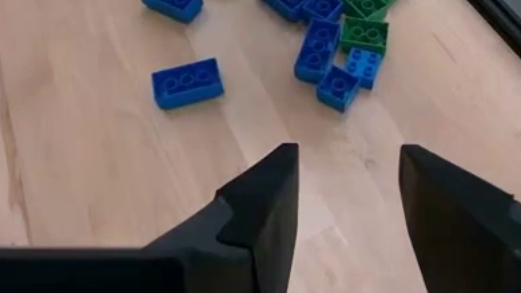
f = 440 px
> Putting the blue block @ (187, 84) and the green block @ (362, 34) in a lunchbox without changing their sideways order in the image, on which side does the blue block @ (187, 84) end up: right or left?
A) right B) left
B
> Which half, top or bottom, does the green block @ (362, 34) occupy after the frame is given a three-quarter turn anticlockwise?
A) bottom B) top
A
